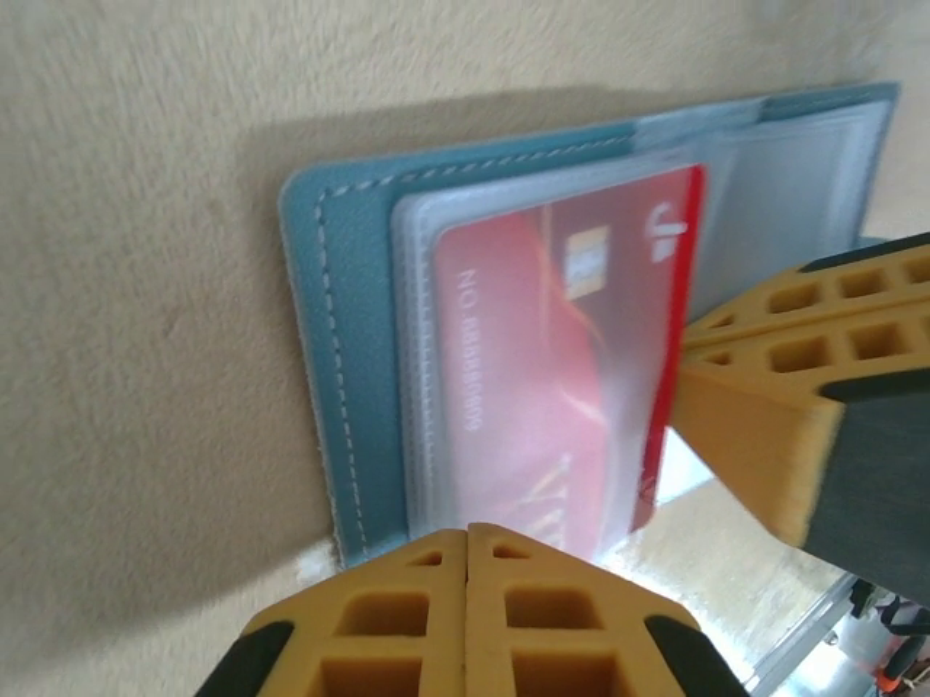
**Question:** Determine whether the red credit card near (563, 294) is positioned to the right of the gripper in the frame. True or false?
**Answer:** true

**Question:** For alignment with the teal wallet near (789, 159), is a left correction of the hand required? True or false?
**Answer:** false

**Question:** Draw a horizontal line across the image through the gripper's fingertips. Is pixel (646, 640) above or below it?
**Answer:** below

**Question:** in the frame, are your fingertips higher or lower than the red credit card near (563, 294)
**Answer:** lower

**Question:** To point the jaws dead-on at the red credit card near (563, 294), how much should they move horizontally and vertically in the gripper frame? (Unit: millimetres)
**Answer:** 16 millimetres to the right, 39 millimetres up

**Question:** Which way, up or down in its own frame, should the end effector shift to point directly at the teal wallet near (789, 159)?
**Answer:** up

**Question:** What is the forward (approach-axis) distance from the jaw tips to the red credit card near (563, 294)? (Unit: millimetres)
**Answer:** 17 millimetres

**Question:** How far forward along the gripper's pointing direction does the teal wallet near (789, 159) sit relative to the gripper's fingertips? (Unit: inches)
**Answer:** 2.6 inches

